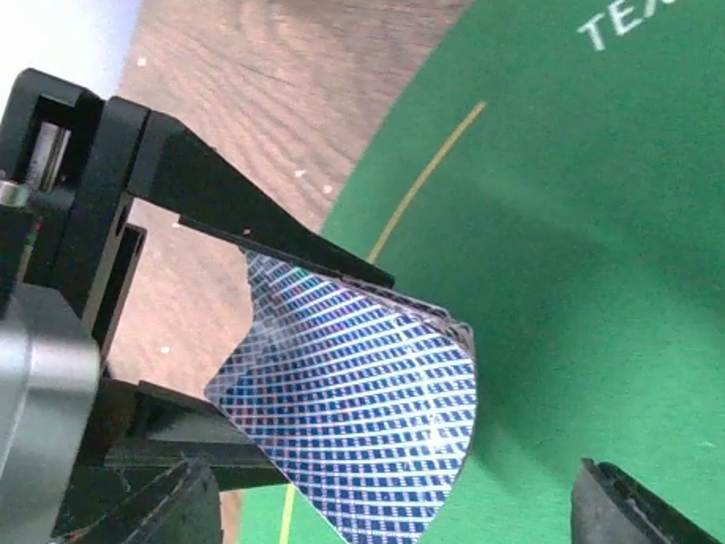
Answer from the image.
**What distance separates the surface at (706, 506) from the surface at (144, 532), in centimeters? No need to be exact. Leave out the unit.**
11

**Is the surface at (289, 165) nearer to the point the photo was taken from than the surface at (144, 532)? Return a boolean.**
False

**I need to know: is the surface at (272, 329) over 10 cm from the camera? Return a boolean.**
True

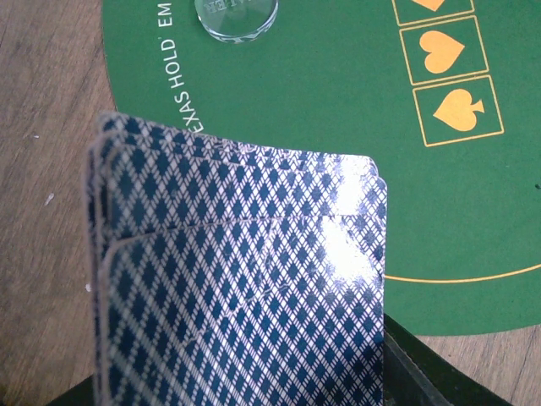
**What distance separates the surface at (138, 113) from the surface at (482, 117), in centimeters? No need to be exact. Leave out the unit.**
25

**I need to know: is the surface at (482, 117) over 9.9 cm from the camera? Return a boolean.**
True

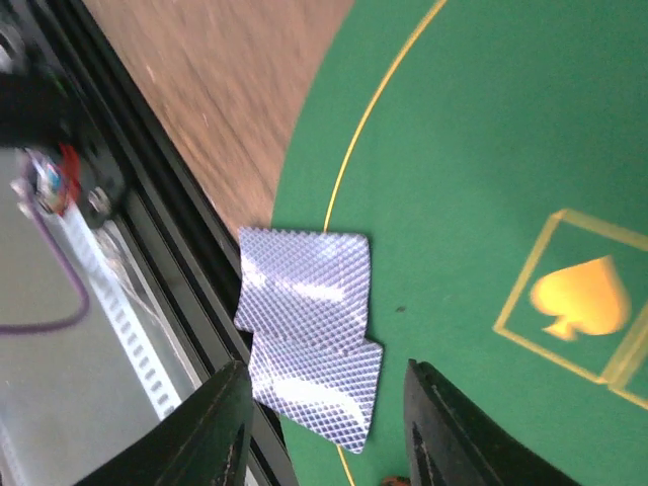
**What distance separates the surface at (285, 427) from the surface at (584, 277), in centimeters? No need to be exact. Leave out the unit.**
18

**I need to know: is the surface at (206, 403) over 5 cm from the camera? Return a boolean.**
True

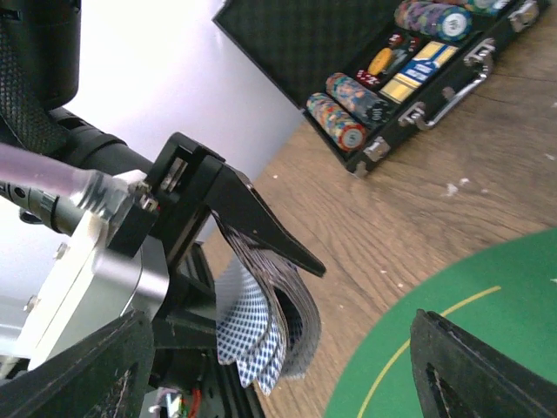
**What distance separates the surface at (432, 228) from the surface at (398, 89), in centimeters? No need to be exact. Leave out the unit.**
20

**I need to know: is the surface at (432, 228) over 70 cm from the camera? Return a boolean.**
False

